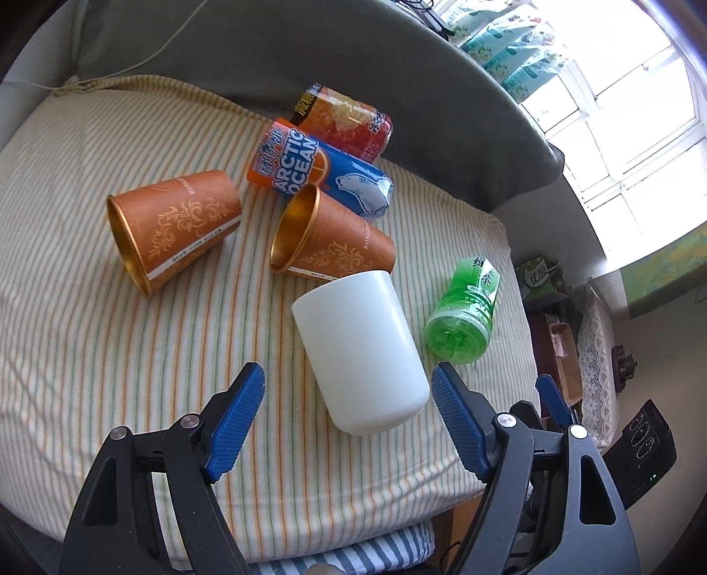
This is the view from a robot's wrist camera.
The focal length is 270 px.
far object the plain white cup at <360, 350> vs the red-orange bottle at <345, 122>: the red-orange bottle
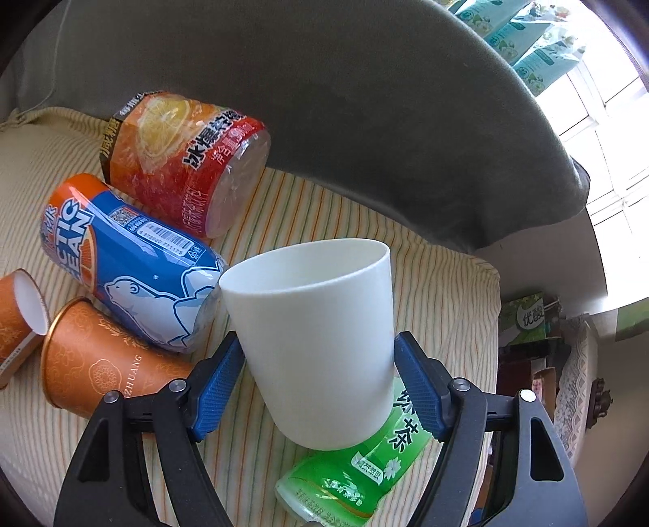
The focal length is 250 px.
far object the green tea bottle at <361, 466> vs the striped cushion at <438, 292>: the striped cushion
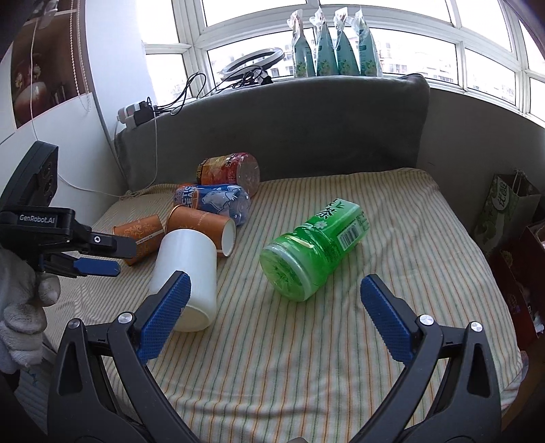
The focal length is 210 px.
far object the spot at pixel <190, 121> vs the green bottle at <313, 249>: the spot at pixel <190, 121>
